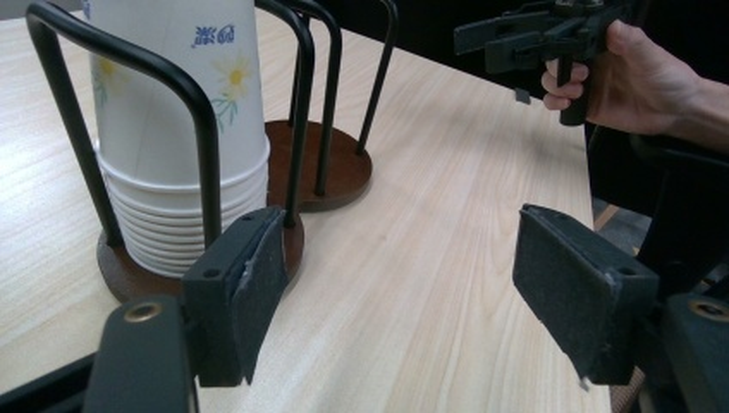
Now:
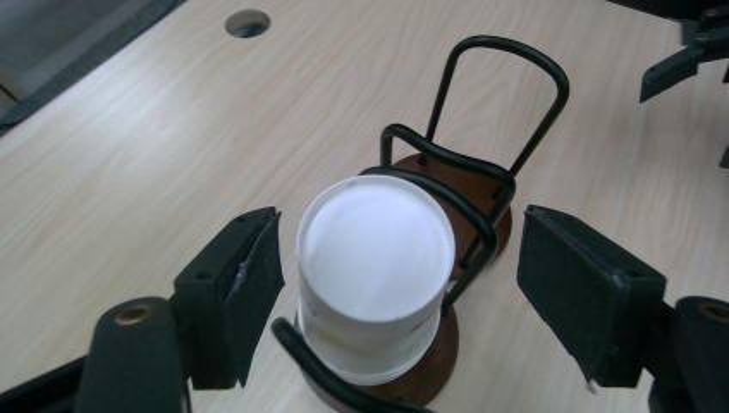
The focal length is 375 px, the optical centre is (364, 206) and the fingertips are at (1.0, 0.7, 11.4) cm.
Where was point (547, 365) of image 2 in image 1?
[399, 285]
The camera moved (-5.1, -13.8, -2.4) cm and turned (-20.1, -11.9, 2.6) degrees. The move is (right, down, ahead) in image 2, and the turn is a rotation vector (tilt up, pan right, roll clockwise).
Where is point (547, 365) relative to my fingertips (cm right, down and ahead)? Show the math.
Same point in image 1: (399, 285)
Lens distortion: small
Without the rotation = (399, 285) rotated by (20.1, 11.9, -2.6) degrees = (481, 148)
Shift in y = 148 - 365 = -217 px
Pixels from centre = 148 - 206 = -58 px
Depth = (focal length * move down - pixels from centre * move ahead) / shift = (375 * (-13.8) - (-58) * (-2.4)) / (-217) = (-5175 - 139.2) / (-217) = -5314.2 / (-217) = 24.5 cm
Right of the camera ≈ 12.1 cm
Down from the camera ≈ 10.5 cm
Offset = (right, down, depth) - fingertips = (12.1, 10.5, 24.5) - (1.0, 0.7, 11.4) = (11.1, 9.8, 13.1) cm
Between the fingers? no
